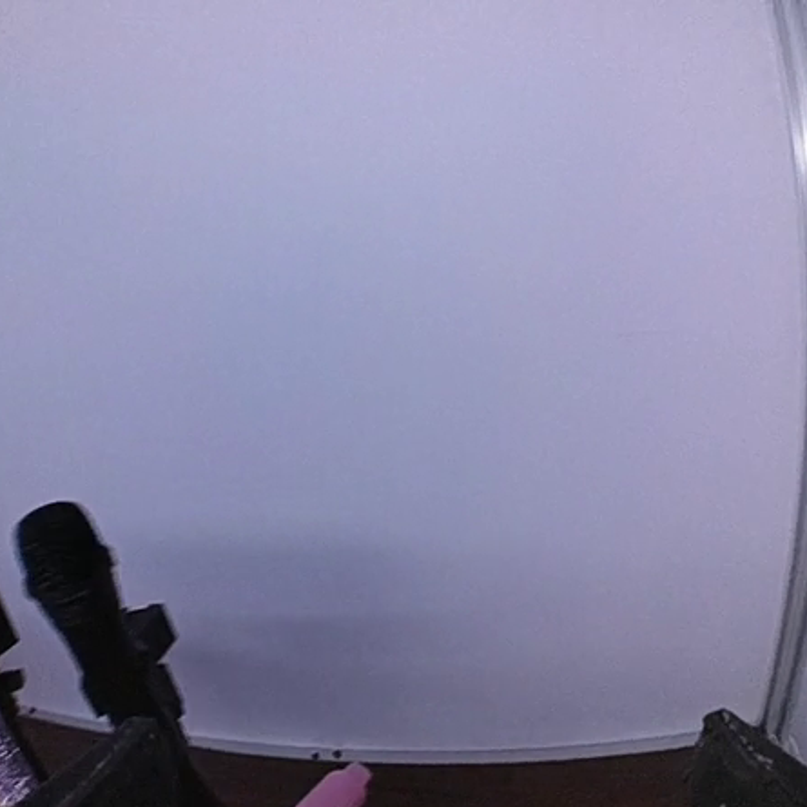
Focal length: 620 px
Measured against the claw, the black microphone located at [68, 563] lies left.
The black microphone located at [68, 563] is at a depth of 0.260 meters.
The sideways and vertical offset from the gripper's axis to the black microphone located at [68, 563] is 0.173 meters to the left and 0.076 meters down.
